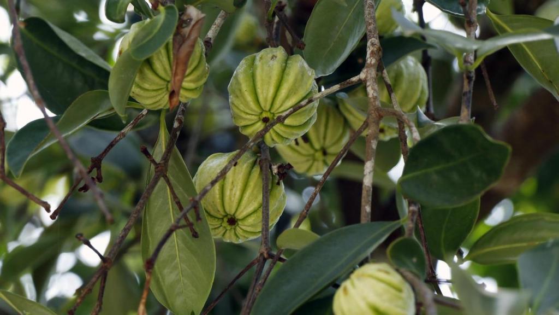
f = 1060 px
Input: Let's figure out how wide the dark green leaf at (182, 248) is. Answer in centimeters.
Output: 4.4 centimeters
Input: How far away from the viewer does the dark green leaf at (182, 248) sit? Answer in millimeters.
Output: 672 millimeters
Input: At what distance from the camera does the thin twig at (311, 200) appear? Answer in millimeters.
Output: 623 millimeters
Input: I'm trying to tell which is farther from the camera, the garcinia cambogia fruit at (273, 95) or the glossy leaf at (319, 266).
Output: the garcinia cambogia fruit
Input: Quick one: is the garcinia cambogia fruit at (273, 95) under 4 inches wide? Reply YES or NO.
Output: YES
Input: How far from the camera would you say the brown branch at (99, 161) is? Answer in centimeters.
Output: 67.9 centimeters
